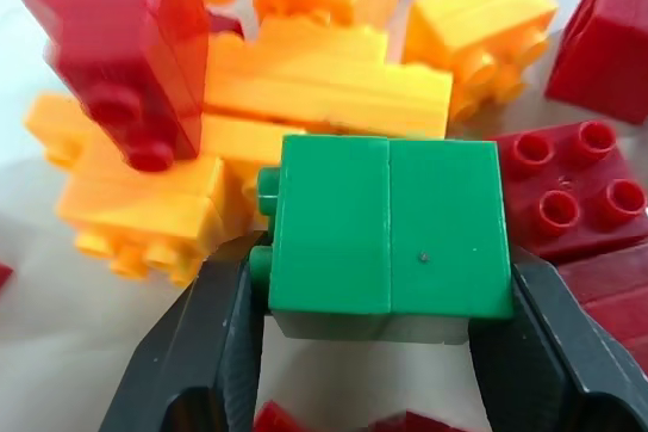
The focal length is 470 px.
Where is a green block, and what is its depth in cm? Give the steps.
Position in the image: (450, 255)
Edge pixels: (391, 240), (506, 241)
Size in pixels = sqrt((506 - 391)**2 + (241 - 240)**2) = 115 px
True size ~ 2.0 cm
Depth = focal length * true size / size in pixels = 470 * 2.0 / 115 = 8.2 cm
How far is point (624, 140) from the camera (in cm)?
13.3
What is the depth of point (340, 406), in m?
0.100
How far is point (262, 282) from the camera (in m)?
0.084
